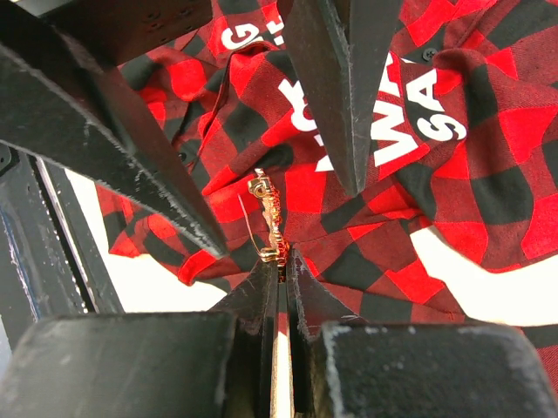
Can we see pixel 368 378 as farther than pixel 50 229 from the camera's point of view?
No

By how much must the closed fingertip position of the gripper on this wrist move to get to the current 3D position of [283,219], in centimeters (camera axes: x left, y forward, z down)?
(0.0, 11.9, -1.4)

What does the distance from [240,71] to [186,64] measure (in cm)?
8.3

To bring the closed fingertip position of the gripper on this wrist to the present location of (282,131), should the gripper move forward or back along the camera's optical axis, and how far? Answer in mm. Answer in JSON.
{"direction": "forward", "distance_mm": 87}

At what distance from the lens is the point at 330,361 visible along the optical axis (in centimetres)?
3.4

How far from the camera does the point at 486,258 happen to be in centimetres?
24.5

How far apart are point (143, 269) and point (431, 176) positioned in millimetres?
286

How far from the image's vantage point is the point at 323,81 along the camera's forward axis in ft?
0.34

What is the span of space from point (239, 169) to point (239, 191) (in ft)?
0.06

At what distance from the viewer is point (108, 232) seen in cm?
35.1

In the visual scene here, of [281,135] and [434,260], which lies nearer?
[281,135]

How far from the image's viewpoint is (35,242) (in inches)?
15.57

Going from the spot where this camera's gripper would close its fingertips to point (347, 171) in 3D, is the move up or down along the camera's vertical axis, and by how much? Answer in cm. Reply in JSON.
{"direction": "up", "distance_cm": 3.3}

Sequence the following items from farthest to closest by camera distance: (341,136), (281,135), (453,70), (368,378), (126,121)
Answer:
(453,70)
(281,135)
(341,136)
(126,121)
(368,378)

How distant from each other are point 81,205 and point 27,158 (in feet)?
0.34

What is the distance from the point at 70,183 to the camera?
396 mm

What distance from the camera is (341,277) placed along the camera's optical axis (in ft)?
0.92

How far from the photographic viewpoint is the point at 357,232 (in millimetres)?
269

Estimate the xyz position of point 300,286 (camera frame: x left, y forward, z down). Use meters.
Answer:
(-0.004, 0.098, 0.020)

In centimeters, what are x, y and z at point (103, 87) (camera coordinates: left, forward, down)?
(4.2, 7.9, -2.9)

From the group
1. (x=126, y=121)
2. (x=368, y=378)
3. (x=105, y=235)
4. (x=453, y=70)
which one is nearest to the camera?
(x=368, y=378)

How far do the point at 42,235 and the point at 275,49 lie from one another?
346 mm

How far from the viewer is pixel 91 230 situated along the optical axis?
0.38m

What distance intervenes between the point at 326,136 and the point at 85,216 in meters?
0.35

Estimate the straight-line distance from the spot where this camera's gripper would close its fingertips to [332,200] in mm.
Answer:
95

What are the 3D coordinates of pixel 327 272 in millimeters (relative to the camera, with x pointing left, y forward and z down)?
(-33, 277, 47)
